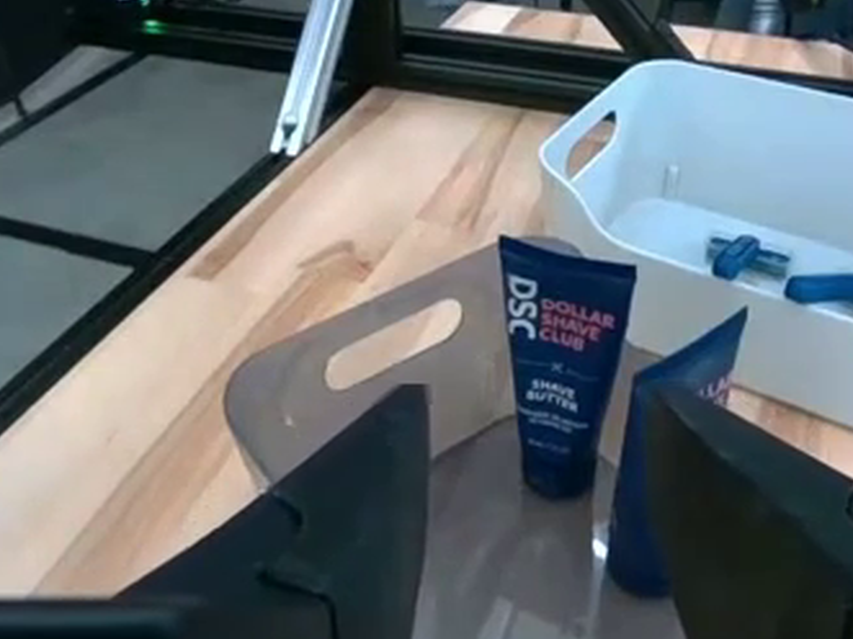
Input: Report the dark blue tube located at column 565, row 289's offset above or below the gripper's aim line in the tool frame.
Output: Down 39 mm
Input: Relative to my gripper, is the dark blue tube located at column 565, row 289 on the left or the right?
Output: Right
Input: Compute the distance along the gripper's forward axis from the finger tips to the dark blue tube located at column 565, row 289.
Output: Approx. 151 mm
